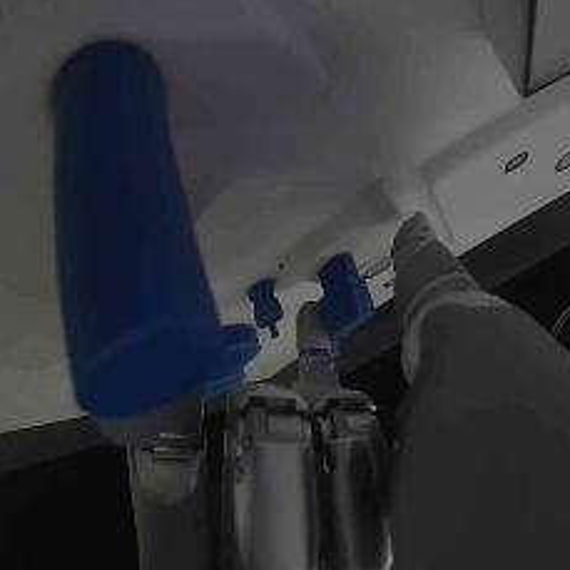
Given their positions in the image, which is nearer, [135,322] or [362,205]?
[135,322]

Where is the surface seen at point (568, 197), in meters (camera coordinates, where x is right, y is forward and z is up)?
(0.250, 0.229, 0.077)

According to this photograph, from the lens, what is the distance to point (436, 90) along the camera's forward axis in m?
0.091

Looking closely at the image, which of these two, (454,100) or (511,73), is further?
(454,100)

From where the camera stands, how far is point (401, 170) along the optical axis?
124mm

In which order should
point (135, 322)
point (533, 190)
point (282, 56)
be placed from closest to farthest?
point (135, 322) < point (282, 56) < point (533, 190)

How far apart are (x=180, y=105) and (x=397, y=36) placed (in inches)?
2.03

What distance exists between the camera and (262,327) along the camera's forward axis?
0.164 m

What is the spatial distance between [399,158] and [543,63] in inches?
2.42

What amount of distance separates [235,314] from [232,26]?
0.472 feet

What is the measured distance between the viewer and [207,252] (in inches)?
4.90

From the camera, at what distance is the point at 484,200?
6.17 inches

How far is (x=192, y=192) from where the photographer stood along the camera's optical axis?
3.08 inches

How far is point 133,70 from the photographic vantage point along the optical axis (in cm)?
4.4

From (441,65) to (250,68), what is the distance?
0.193 ft

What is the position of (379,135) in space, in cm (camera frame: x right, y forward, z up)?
(2.9, 10.3, 4.0)

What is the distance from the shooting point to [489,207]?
0.173 meters

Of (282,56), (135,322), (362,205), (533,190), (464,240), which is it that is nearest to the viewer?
(135,322)

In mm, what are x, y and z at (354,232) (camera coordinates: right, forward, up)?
(29, 141, 18)

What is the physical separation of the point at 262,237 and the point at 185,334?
97mm

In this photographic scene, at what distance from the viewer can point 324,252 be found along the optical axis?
145mm

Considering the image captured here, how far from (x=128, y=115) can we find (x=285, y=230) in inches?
3.73

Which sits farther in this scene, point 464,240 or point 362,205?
point 464,240
